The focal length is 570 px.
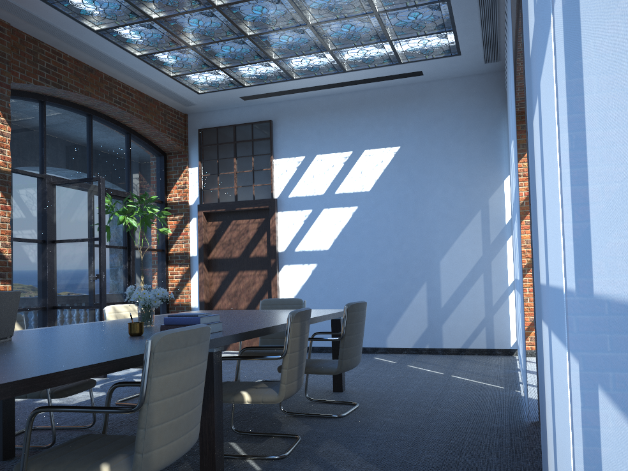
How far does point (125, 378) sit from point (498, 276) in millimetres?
5126

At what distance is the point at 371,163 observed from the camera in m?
8.62

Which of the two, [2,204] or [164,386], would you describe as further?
[2,204]

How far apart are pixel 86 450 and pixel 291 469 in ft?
4.30

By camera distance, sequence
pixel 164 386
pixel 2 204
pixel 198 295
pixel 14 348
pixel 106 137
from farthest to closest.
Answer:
pixel 198 295, pixel 106 137, pixel 2 204, pixel 14 348, pixel 164 386

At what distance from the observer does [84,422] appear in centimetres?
454

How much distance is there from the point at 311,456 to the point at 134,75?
20.1 ft

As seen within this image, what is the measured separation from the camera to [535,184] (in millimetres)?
2143

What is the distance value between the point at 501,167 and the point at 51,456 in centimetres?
706

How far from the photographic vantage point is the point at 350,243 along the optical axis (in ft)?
28.3

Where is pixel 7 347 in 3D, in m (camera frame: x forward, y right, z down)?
(2.80, -1.53, 0.56)

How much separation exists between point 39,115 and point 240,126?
3116 mm

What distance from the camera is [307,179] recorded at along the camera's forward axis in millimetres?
8926

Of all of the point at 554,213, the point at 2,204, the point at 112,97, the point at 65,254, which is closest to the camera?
the point at 554,213

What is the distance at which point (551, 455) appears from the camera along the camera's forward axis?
5.96ft

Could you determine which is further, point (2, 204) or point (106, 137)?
point (106, 137)

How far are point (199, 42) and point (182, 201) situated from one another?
3300 mm

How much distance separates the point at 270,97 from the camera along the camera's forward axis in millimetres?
8969

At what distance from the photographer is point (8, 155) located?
20.0 feet

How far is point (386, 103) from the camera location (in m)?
8.61

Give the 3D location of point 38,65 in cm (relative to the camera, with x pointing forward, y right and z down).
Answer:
(664, -320, -197)

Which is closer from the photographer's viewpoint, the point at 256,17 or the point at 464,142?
the point at 256,17

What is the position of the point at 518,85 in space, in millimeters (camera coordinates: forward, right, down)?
(7262, 2595, -1895)
